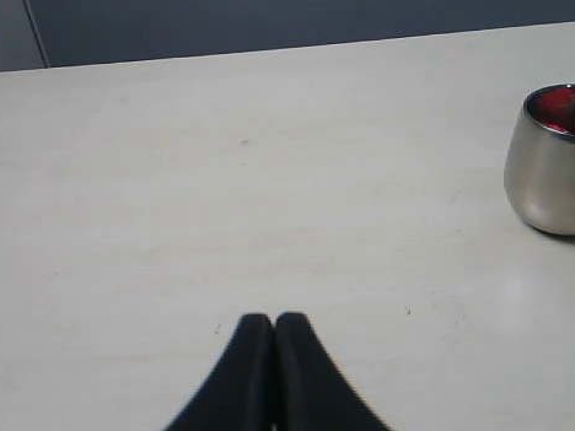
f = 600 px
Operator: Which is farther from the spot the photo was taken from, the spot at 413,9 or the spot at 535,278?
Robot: The spot at 413,9.
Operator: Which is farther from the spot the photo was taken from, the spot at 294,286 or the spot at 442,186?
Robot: The spot at 442,186.
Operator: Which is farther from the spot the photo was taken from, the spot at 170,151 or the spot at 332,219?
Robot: The spot at 170,151.
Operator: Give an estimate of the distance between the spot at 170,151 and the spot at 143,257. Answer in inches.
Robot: 5.6 inches.
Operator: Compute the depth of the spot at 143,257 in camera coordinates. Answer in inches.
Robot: 16.6 inches.
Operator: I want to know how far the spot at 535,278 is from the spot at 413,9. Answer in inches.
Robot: 26.6 inches.
